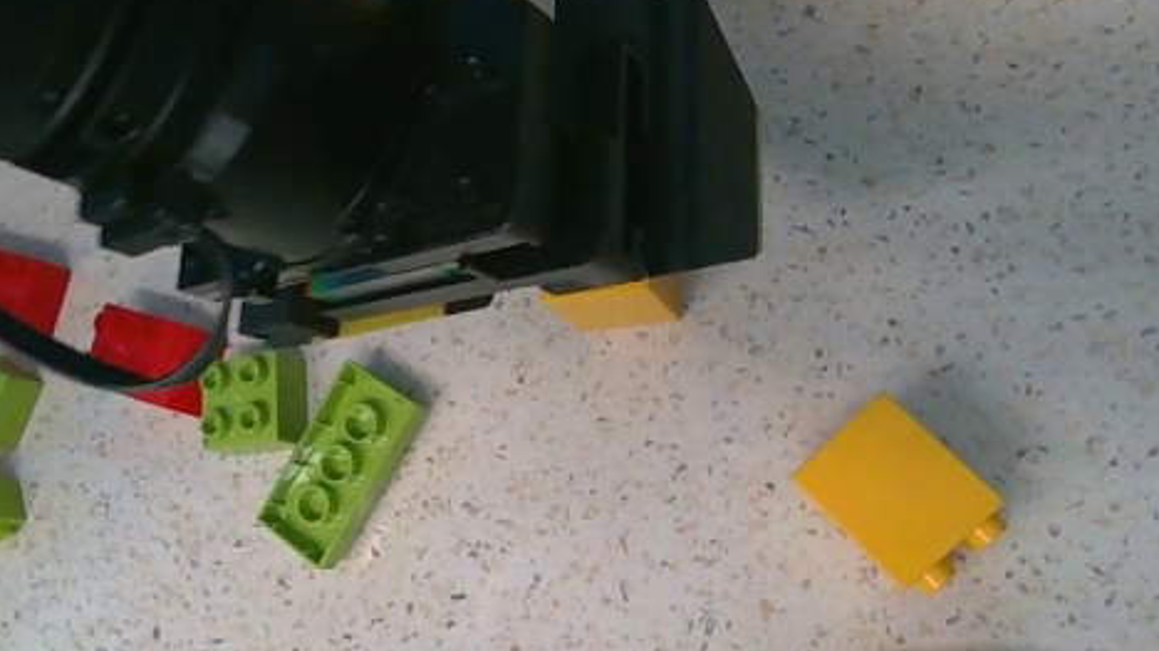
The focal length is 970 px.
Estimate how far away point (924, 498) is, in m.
0.232
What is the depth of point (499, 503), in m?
0.310
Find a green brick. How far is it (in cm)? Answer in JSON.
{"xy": [340, 469], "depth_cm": 32.7}
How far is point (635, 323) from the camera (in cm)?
29.7
